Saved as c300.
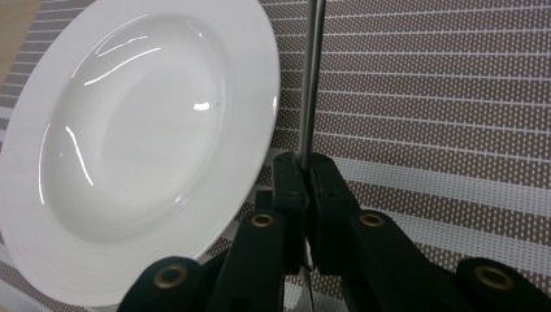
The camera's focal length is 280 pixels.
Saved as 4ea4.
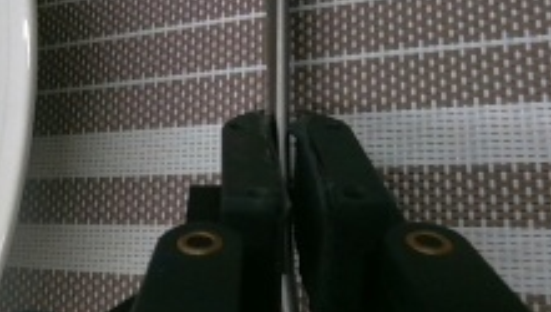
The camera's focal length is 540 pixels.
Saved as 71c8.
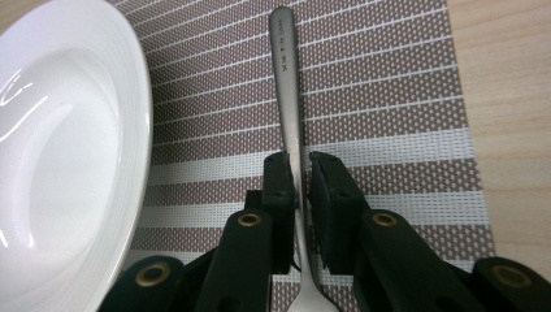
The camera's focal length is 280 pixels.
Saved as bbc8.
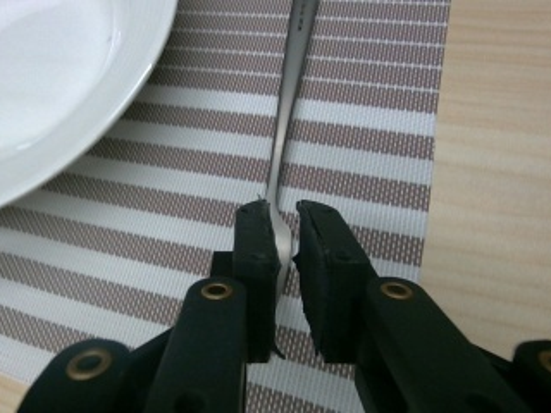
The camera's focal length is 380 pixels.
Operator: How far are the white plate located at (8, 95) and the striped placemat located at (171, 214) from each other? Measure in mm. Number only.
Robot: 123
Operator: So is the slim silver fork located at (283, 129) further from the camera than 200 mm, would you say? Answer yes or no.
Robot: No.
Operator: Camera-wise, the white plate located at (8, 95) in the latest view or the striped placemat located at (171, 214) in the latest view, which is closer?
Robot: striped placemat
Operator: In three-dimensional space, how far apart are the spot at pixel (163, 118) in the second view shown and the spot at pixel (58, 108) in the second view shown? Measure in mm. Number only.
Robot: 33
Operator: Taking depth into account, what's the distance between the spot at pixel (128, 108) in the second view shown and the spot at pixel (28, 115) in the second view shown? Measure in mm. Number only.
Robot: 37
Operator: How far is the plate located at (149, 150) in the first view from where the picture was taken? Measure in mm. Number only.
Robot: 188
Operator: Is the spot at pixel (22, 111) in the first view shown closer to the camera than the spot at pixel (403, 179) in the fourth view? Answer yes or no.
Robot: No.
